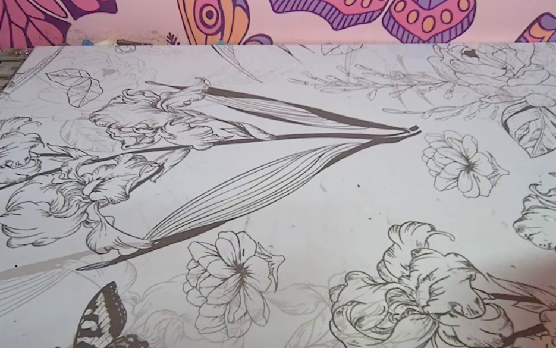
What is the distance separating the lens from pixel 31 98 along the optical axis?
358 mm

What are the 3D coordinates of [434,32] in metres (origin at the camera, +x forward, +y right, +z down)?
(0.415, 0.159, -0.131)

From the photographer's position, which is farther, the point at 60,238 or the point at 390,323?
the point at 60,238

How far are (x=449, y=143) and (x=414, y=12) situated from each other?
0.560ft

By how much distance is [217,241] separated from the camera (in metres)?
0.239

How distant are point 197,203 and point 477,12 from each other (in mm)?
331

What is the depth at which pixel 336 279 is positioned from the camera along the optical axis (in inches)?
8.48

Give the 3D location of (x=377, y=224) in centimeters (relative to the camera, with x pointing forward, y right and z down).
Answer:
(24.1, 6.2, 3.0)

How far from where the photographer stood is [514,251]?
22.3 cm

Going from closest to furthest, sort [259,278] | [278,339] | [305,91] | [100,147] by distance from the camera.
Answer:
[278,339] < [259,278] < [100,147] < [305,91]

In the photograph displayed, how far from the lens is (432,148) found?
0.289 meters

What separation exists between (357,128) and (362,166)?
0.041m

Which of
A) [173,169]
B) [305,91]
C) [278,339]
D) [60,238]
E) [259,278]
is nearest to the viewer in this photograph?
[278,339]

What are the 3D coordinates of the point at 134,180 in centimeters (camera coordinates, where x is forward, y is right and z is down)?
(27.9, -9.8, 0.6)

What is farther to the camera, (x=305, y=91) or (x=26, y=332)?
(x=305, y=91)

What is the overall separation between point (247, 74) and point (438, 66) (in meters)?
0.173

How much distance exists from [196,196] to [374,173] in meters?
0.121

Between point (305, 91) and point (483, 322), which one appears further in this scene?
point (305, 91)

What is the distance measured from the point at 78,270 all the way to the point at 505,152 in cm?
29.1

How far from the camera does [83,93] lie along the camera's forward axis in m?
0.359

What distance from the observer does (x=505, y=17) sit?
1.333ft

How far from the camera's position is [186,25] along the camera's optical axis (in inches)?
17.10

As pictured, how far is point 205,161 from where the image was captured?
290 millimetres
